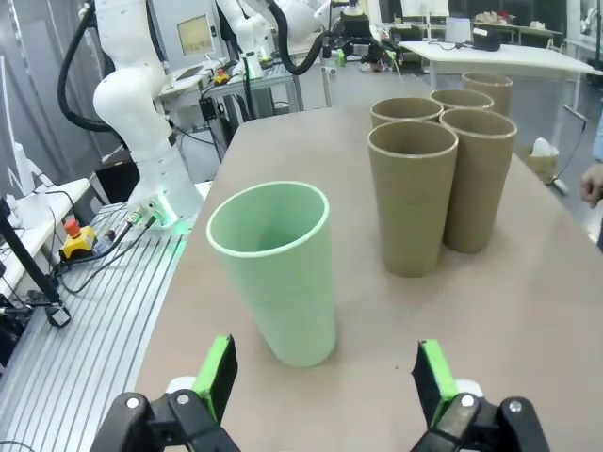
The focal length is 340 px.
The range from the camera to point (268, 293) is 232 mm.
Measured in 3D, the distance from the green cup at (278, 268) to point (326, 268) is 44 mm.
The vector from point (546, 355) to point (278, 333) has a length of 267 mm.
